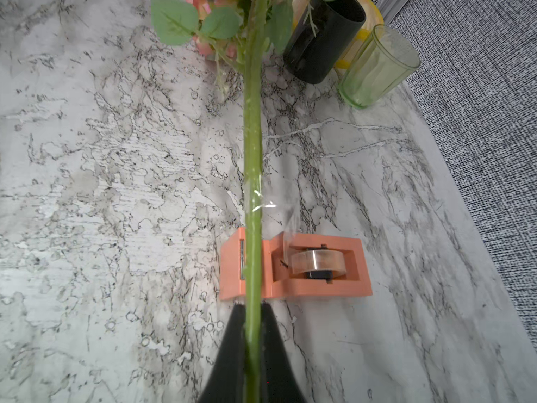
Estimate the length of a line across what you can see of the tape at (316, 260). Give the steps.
Real size ~ 4.5 cm
Edges: (289, 260), (345, 264)
Size in the image = sqrt((345 - 289)**2 + (264 - 260)**2) = 56 px
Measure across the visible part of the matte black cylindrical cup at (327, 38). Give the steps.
Real size ~ 7.6 cm
Edges: (299, 19), (344, 49)
Size in the image = sqrt((344 - 299)**2 + (49 - 19)**2) = 54 px
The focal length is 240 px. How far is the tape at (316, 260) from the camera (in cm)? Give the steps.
Depth = focal length * real size / size in the image = 240 * 4.5 / 56 = 19.3 cm
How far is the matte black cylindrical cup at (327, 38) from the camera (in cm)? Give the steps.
Depth = focal length * real size / size in the image = 240 * 7.6 / 54 = 33.8 cm
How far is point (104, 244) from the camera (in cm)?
19.1
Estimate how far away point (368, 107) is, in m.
0.434
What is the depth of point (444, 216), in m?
0.376
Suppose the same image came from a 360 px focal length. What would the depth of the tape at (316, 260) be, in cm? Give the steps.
Depth = focal length * real size / size in the image = 360 * 4.5 / 56 = 28.9 cm
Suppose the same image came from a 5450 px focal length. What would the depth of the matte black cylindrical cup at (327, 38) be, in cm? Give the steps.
Depth = focal length * real size / size in the image = 5450 * 7.6 / 54 = 767.0 cm
